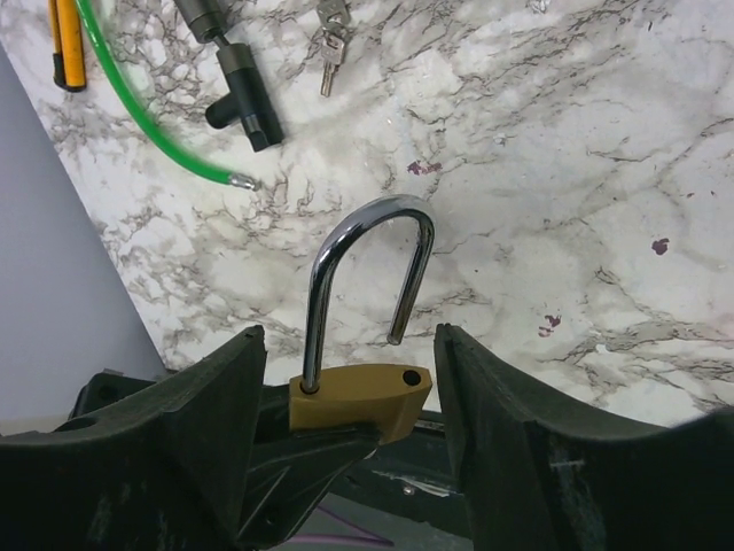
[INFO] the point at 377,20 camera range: 27.3cm
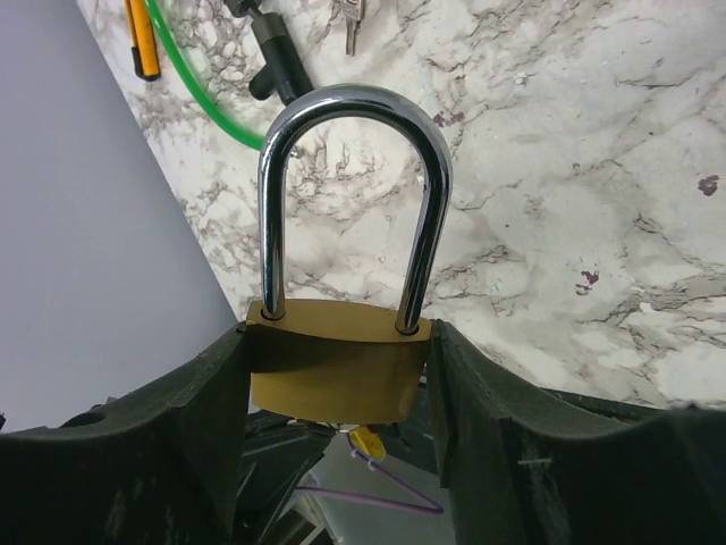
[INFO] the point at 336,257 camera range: 44.6cm
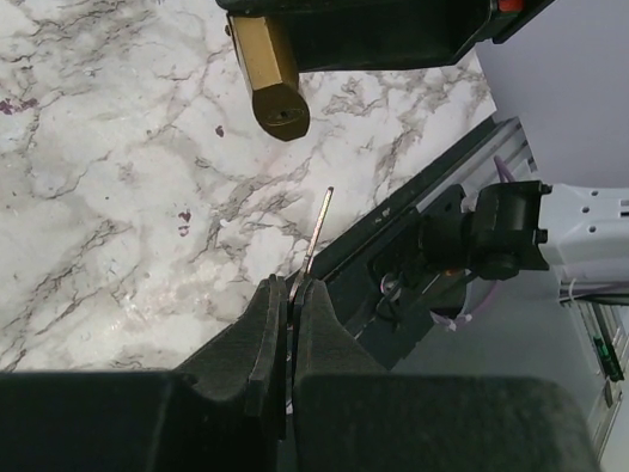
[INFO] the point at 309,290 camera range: 12.9cm
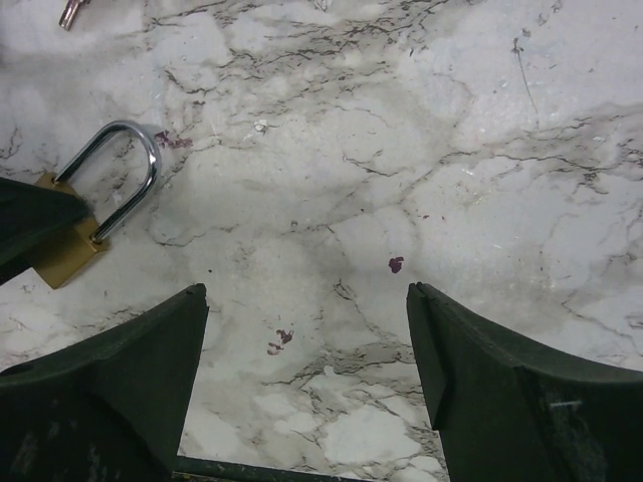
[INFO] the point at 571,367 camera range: 7.2cm
